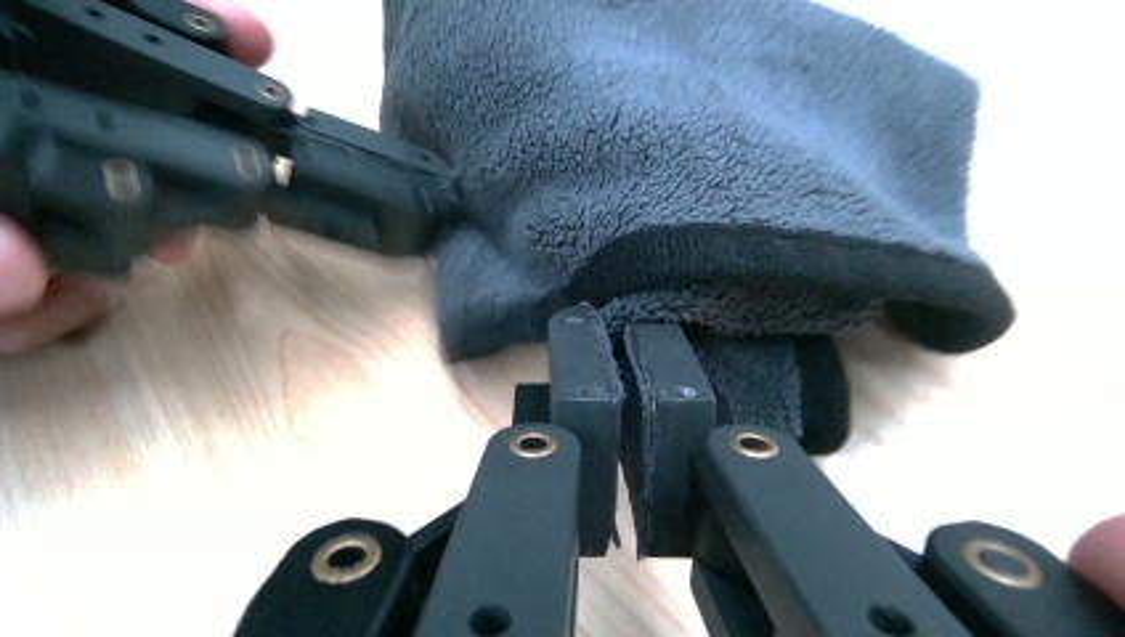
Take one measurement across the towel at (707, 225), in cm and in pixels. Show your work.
Actual size ≈ 12.1 cm
Edge pixels: (452, 225), (964, 225)
Size in the image = 964 − 452 = 512 px
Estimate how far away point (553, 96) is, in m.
0.124
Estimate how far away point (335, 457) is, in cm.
14.0
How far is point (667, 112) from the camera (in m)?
0.115
